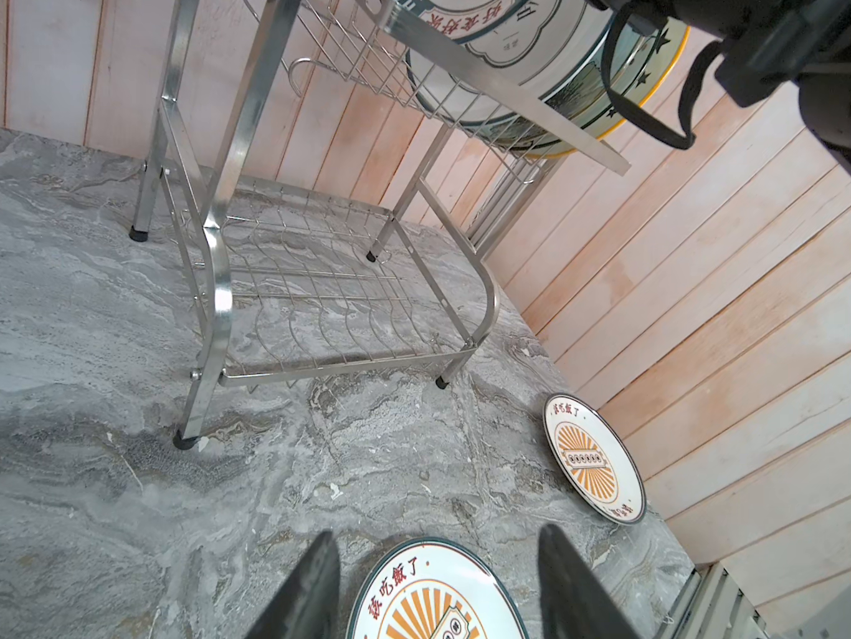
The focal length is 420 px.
Project the fingertip-to-plate located at (435,619) vector onto the approach axis: how long is it (millimetres)? Use a full sentence. Answer: In the gripper's forward direction, the gap from the tips to the plate located at (435,619) measures 141 millimetres.
According to the camera on the gripper, do we move up or down to point at the plate located at (435,619)? Use a full sentence. Answer: For the jaws to point directly at the plate located at (435,619), the camera frame direction is down.
